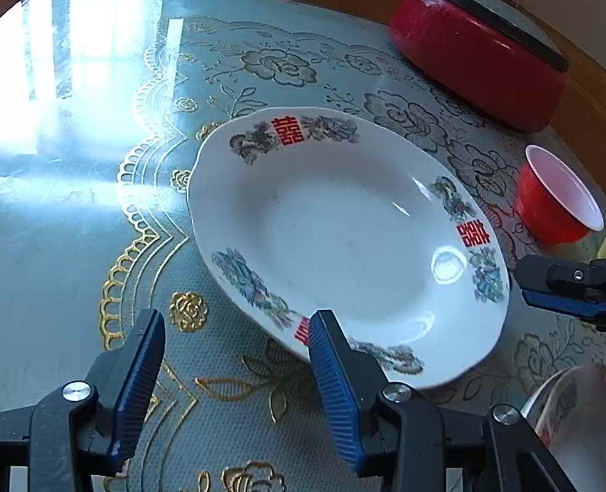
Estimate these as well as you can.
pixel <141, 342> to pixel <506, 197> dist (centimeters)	39.4
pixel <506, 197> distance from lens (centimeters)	37.3
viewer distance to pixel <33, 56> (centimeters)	27.7
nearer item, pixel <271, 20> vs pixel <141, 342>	pixel <141, 342>
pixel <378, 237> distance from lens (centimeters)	25.1
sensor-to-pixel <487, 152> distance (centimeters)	43.0
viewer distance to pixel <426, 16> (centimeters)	46.9
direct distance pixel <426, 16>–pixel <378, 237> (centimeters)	41.7
